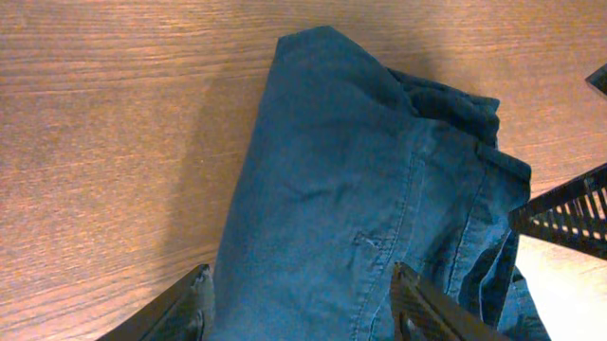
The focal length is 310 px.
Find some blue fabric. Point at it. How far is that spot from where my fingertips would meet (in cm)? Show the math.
Where the fingertips would meet: at (301, 280), depth ≈ 9.5 cm
Blue fabric: at (380, 184), depth ≈ 25.4 cm
Forward = object depth - fingertip depth = 25.4 - 9.5 = 15.9 cm
Right of the fingertips ≈ 6.4 cm
Down from the fingertips ≈ -2.3 cm
Straight-line distance = sqrt(forward^2 + right^2 + down^2) = sqrt(15.9^2 + 6.4^2 + (-2.3)^2) = 17.3 cm
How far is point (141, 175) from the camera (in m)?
0.229
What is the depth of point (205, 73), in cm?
25.0
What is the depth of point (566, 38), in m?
0.356
